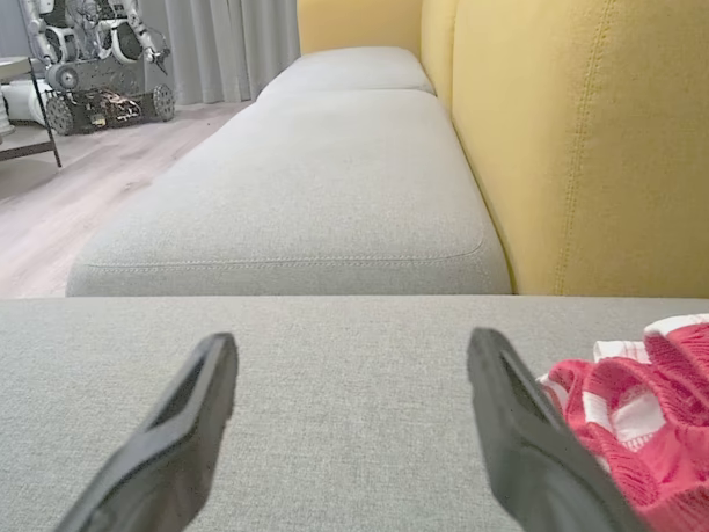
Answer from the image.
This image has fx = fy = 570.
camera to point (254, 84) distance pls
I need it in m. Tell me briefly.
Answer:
It's about 3.78 m away.
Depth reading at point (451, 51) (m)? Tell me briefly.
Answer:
About 1.59 m from the camera.
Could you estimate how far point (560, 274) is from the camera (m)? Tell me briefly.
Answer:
It's roughly 0.62 m from the lens.
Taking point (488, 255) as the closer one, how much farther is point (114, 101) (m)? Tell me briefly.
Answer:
Estimated 2.51 m.
